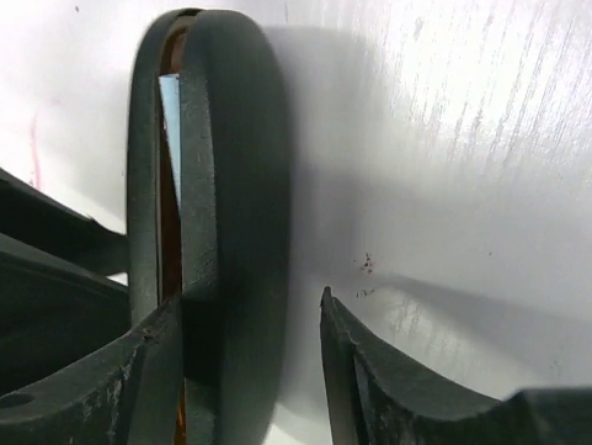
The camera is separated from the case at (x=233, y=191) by 14 cm.
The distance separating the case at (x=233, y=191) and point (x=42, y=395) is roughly 8 cm.
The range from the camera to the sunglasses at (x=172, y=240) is 14 cm.
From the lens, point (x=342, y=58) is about 16 cm away.
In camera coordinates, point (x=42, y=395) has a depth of 7 cm.
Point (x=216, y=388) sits 14 cm from the camera.
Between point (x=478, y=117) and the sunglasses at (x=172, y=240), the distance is 9 cm.
